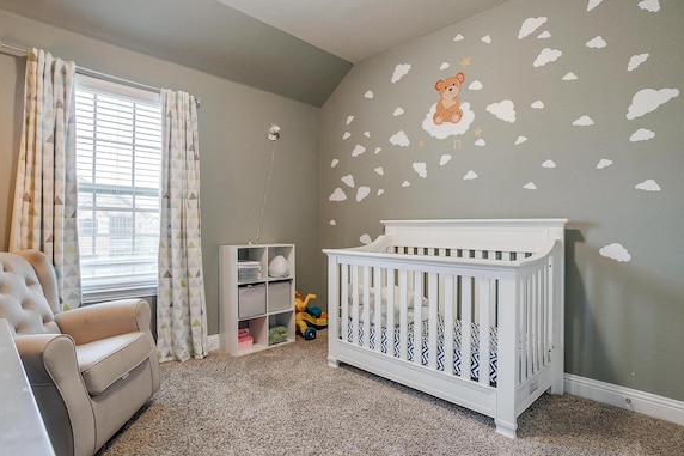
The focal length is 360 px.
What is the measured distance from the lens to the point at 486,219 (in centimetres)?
233

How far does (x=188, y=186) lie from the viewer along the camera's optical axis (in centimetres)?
260

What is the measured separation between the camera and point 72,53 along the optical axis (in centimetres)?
221

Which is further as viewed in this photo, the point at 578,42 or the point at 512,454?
the point at 578,42

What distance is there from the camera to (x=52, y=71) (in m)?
2.08

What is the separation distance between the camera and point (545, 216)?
2153mm

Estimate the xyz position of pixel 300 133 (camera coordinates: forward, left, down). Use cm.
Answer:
(343, 40, -91)

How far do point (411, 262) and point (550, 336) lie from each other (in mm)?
890

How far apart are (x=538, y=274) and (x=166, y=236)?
2.37m

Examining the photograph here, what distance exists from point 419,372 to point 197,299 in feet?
5.35

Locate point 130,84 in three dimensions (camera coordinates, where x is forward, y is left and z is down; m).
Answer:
(2.40, 1.42, -0.96)

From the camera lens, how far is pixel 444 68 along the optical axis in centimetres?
263

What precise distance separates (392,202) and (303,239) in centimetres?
99

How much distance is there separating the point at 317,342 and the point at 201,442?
1.47 m

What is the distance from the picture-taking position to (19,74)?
203 cm

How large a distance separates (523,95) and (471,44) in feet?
1.79

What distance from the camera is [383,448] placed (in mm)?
1505

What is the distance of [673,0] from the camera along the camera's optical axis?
1.77 m

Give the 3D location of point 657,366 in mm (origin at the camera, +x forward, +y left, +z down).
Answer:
(1817, -1617, 713)

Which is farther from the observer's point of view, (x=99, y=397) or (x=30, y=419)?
(x=99, y=397)

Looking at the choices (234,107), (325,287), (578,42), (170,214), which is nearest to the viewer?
(578,42)

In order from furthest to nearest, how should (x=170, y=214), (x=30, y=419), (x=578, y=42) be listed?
(x=170, y=214) → (x=578, y=42) → (x=30, y=419)

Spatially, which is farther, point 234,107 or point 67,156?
point 234,107
